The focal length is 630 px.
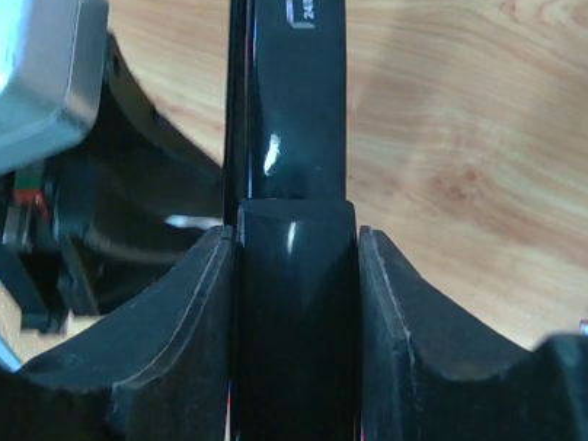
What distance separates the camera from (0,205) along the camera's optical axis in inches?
6.93

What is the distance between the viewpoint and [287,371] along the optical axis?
128 mm

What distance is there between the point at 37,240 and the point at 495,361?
0.15 m

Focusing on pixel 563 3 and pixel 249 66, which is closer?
pixel 249 66

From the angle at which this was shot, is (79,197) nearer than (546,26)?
Yes

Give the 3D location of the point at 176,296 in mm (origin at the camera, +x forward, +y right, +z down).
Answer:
(103, -19, 12)

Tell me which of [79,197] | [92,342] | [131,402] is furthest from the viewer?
[79,197]

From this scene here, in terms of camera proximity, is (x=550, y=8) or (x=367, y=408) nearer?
(x=367, y=408)

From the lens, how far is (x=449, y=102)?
33.6 cm

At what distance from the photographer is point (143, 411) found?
2.61 inches

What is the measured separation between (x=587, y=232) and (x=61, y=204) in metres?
0.23

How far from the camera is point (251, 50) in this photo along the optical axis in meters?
0.14

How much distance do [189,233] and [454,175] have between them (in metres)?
0.16

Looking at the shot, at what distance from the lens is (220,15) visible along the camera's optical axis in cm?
46.0

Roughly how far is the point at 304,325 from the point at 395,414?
0.143ft

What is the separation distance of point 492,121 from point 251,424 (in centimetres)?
24.0

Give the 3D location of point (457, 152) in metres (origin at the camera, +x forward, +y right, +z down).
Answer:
(0.329, 0.087, -0.036)

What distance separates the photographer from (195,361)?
0.10 metres

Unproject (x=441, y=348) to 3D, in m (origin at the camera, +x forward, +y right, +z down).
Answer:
(0.081, 0.019, 0.016)

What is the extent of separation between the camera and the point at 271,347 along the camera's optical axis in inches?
5.05

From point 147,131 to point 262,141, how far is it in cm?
9.2

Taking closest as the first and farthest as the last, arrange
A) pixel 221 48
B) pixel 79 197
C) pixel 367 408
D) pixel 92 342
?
pixel 92 342 → pixel 367 408 → pixel 79 197 → pixel 221 48

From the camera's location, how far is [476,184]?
0.32 meters
